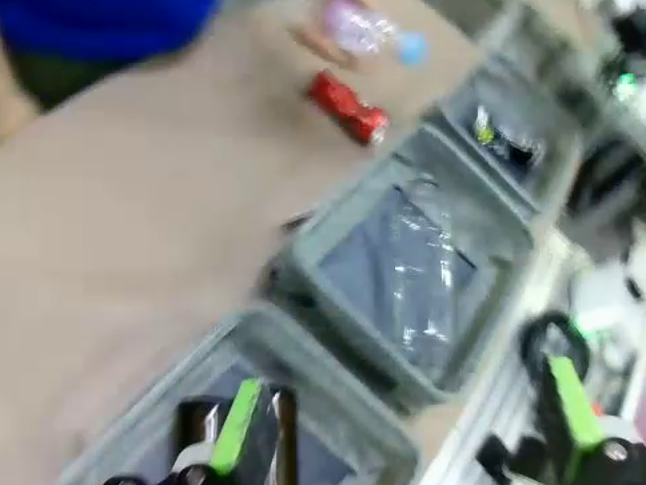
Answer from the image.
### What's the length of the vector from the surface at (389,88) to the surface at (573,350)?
approximately 588 mm

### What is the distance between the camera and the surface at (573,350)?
approximately 822 mm

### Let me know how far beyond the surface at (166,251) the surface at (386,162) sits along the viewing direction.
approximately 94 mm

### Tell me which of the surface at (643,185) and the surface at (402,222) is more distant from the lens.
the surface at (643,185)

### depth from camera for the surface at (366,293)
approximately 550 mm

